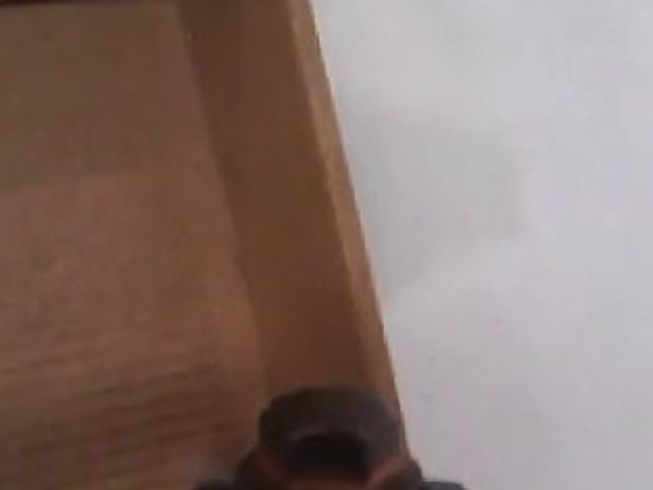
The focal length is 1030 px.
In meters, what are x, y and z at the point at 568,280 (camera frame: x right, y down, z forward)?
(0.056, 0.008, 0.237)

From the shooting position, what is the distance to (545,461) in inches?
9.01

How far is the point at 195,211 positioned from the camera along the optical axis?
201 millimetres

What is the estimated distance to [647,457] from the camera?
0.238 meters

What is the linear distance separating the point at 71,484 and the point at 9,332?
0.030 metres

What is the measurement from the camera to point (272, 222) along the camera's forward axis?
0.613ft

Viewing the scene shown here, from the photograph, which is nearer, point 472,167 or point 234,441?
point 234,441

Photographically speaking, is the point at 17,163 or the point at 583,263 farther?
the point at 583,263

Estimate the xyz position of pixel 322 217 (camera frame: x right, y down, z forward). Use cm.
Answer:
(-0.1, -0.4, 16.9)

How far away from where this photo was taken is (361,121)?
224 millimetres

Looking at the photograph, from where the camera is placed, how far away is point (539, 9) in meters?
0.244

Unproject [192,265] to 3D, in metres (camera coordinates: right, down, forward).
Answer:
(-0.026, 0.004, 0.199)

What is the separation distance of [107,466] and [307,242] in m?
0.057

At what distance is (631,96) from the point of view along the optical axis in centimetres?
25.0

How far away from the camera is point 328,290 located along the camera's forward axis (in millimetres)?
172

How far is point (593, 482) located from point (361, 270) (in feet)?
0.326

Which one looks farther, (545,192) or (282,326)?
(545,192)

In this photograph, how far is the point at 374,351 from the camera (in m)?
0.165

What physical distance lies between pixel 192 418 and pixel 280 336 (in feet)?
0.076

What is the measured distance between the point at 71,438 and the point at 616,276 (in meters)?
0.130
